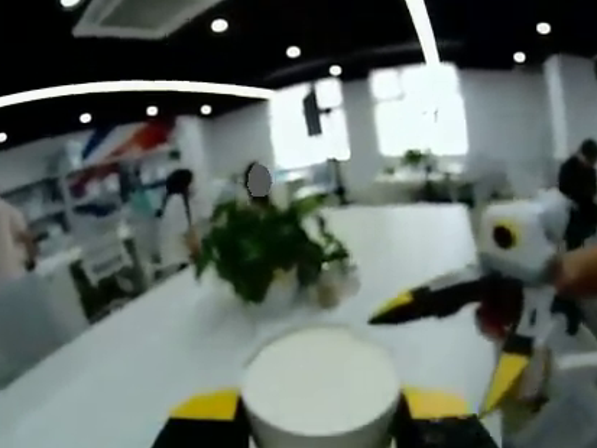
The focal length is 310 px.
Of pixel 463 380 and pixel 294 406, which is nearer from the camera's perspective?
pixel 294 406

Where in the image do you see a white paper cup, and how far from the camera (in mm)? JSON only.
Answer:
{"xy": [320, 412], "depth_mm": 73}

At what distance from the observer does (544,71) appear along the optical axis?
11.375ft

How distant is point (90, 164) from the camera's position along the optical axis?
4.289m

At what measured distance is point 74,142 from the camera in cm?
402.6

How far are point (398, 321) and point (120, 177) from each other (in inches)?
210.16

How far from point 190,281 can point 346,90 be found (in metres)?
5.216

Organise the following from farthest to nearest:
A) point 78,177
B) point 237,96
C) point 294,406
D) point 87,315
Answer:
point 237,96 → point 78,177 → point 87,315 → point 294,406

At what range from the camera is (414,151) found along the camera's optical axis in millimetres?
4058

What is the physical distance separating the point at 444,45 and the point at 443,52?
0.512 m

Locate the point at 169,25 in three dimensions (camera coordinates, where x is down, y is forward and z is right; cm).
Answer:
(-170.7, 203.9, -108.8)

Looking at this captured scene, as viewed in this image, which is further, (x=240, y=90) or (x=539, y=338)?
(x=240, y=90)

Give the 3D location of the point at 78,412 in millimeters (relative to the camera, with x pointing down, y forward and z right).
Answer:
(394, 456, -502)

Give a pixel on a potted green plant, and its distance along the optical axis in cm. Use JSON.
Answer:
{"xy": [268, 243], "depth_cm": 72.4}

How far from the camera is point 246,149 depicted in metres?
6.559

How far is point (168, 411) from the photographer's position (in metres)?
0.477

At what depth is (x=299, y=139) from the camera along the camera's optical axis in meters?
6.008

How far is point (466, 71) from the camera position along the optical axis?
4.321 metres

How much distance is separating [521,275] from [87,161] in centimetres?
564.1
